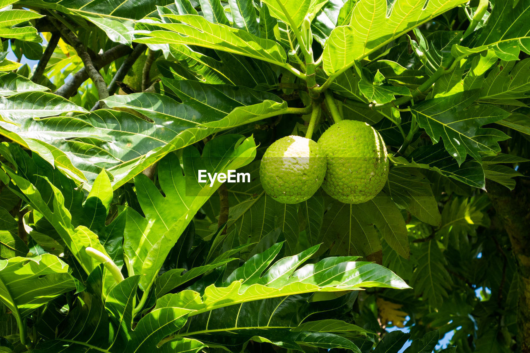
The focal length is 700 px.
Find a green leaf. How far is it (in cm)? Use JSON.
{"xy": [282, 281], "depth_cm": 117.6}
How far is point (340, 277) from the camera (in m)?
1.175
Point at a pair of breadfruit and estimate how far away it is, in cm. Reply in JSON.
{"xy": [327, 164], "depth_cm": 135.1}
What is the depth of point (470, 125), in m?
1.329
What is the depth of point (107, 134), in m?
1.375
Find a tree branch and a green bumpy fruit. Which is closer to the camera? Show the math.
Tree branch: pixel (98, 64), depth: about 198.8 cm
Green bumpy fruit: pixel (353, 161), depth: about 131.9 cm
Depths: 131.9 < 198.8
Closer to the camera: green bumpy fruit
